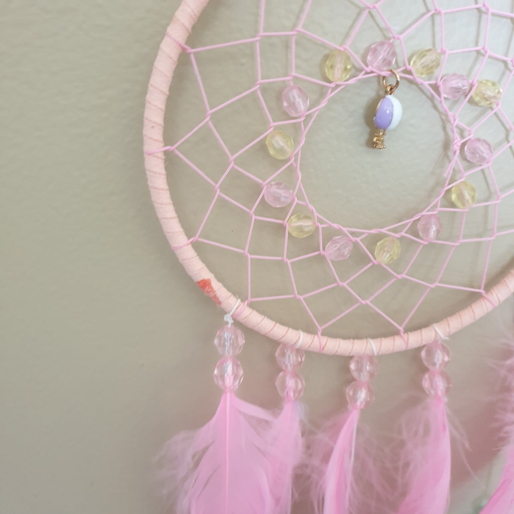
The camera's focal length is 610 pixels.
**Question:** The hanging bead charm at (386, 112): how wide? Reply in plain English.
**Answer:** A gripper closing on the hanging bead charm at (386, 112) needs an opening of about 7 millimeters.

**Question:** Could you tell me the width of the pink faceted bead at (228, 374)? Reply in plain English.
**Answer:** To fit around the pink faceted bead at (228, 374), the fingers should spread 9 millimeters.

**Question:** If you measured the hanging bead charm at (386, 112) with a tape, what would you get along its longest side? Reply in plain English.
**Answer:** Physically, the hanging bead charm at (386, 112) is about 22 millimeters in length.

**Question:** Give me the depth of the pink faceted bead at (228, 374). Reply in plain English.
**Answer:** The range from the camera to the pink faceted bead at (228, 374) is 184 millimeters.

